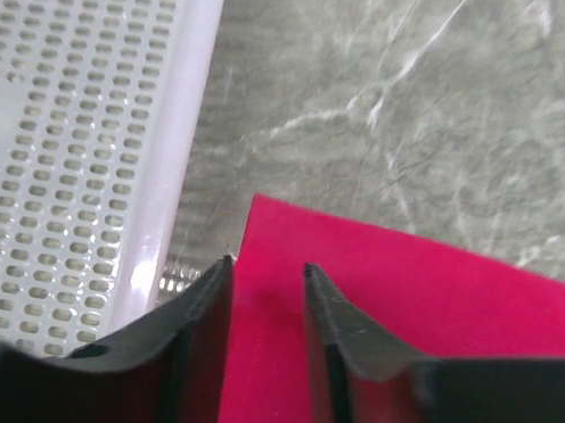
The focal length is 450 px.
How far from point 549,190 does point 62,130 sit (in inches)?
12.08

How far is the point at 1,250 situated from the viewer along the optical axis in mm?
252

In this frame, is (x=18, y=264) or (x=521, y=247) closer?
(x=18, y=264)

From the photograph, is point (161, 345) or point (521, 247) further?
point (521, 247)

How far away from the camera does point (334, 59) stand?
0.293 metres

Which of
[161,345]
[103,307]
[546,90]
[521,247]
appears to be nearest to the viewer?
[161,345]

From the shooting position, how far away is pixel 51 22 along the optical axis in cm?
28.1

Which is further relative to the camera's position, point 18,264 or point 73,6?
point 73,6

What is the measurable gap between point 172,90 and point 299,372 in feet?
0.604

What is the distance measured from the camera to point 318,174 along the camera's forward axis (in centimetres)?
27.6

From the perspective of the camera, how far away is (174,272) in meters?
0.259

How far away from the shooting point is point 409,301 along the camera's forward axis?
0.828ft

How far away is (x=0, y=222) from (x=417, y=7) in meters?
0.297

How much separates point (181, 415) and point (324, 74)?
0.804ft

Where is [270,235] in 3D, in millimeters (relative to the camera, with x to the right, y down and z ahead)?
(-7, 14, 258)

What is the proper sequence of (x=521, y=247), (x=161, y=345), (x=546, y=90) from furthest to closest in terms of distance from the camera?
(x=546, y=90), (x=521, y=247), (x=161, y=345)

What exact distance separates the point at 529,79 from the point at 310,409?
10.06 inches

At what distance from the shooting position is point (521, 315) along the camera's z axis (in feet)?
0.840

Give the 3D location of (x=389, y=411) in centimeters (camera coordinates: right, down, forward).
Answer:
(1.2, 2.2, 4.8)

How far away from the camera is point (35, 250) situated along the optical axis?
25.2 centimetres

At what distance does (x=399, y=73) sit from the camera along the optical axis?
29.3cm

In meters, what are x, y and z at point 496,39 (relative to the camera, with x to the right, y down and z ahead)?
(0.146, -0.118, 0.302)

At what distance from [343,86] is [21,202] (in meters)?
0.208
